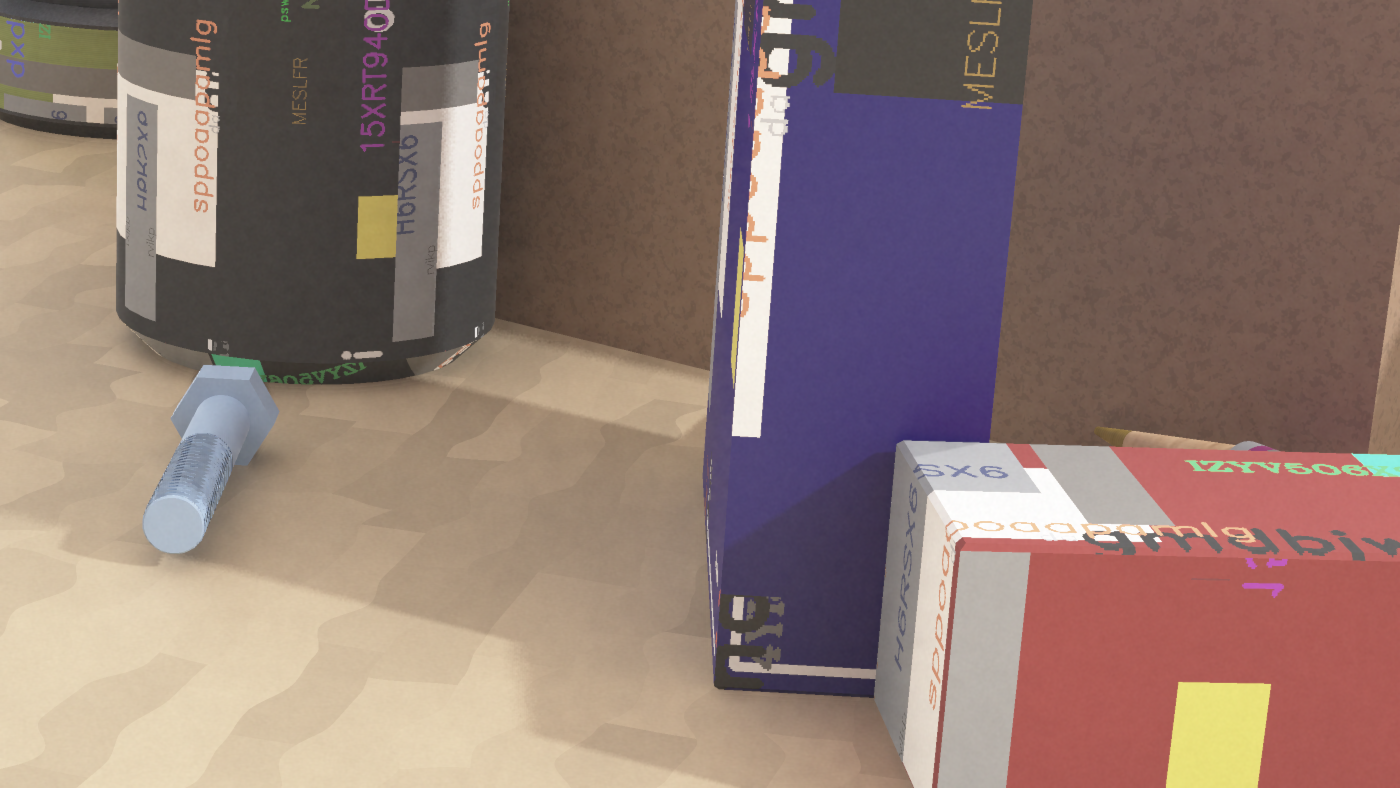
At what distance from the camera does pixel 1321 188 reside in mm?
485

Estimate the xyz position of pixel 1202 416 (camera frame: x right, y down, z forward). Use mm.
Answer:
(91, 4, 507)

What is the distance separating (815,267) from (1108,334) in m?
0.142

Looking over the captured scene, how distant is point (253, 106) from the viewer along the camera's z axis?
1.697ft

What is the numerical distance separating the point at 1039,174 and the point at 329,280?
135 millimetres

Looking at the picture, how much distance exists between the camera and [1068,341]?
519mm

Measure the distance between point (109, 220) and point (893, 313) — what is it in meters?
0.320

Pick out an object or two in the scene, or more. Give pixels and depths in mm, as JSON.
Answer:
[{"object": "bolt", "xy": [207, 452], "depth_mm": 455}]

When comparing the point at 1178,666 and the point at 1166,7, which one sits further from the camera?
the point at 1166,7

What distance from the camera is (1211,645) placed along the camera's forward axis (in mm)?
356

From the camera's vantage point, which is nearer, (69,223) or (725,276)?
(725,276)

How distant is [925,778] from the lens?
14.37 inches

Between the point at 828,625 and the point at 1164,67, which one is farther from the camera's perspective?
the point at 1164,67

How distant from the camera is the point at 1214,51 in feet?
1.612

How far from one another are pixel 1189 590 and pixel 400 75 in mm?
221

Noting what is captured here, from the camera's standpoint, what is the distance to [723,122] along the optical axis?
55.3cm

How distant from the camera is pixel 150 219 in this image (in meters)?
0.534

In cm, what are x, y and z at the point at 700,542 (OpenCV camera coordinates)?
(0.0, 2.5, 46.5)
